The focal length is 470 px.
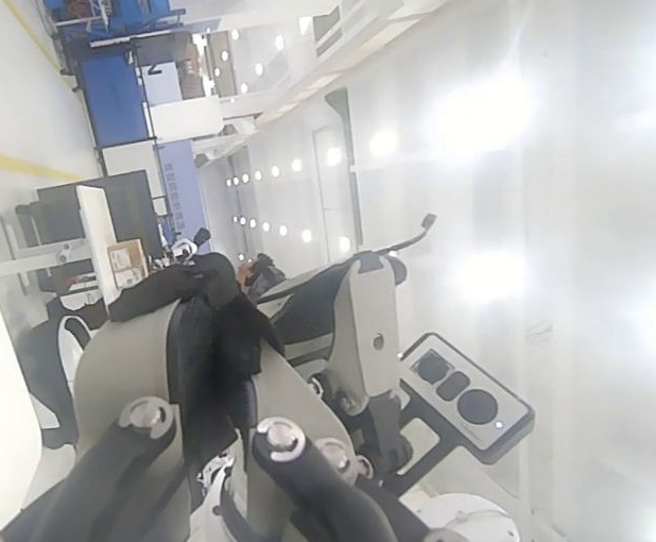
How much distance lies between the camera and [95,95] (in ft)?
19.455

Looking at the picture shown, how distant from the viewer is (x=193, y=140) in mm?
6732

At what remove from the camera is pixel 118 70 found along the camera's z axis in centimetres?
598.9

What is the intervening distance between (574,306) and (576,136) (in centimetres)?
148.6

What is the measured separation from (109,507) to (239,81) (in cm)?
768.9

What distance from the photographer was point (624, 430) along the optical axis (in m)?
4.643

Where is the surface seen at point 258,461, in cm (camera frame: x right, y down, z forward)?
(-1.5, 3.9, 9.1)

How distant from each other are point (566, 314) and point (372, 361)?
5.252 meters

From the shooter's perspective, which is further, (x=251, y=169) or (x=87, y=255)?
(x=251, y=169)

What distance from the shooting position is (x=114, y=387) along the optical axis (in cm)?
10.9

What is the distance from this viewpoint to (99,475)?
3.02 inches

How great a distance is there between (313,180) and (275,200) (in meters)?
0.676

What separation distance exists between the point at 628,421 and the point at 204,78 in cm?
627.0

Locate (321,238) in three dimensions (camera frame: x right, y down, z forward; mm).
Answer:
(-222, -467, 7720)

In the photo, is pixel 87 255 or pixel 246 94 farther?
pixel 246 94

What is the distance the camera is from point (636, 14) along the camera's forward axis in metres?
4.398

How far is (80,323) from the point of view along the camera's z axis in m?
2.483

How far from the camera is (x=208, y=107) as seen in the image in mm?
6772

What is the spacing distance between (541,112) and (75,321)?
14.838 feet

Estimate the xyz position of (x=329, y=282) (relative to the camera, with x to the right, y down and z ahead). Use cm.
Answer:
(-0.2, 0.5, 16.6)
